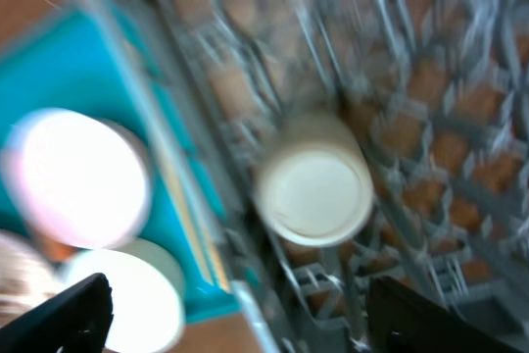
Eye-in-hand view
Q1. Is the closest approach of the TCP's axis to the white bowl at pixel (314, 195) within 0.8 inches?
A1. no

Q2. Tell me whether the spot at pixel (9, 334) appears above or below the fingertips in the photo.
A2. In the photo, the spot at pixel (9, 334) is below the fingertips.

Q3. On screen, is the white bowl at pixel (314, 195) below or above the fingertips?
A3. In the picture, the white bowl at pixel (314, 195) is above the fingertips.

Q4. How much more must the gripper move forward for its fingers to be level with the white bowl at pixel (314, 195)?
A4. 7 centimeters along the approach axis.

